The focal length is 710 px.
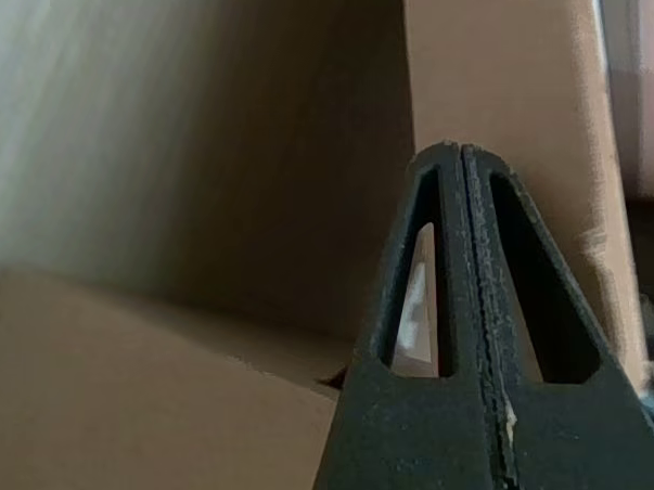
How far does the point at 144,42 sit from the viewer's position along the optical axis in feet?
0.798

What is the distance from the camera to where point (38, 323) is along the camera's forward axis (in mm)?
207

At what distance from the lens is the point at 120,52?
9.32 inches

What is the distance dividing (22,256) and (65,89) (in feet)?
0.171

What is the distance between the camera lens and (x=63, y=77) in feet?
0.724

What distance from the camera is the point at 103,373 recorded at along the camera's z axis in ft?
0.626

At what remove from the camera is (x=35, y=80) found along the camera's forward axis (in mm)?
213

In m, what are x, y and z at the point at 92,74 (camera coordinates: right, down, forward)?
(-0.074, -0.055, 0.229)

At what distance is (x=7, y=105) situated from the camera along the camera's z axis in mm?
207

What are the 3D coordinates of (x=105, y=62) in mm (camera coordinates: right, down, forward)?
(-71, -59, 232)

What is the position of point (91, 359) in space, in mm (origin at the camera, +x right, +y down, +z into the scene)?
(-61, 30, 195)

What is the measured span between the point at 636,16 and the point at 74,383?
0.707 metres

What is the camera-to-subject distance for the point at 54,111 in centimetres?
22.1

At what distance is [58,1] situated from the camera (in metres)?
0.213
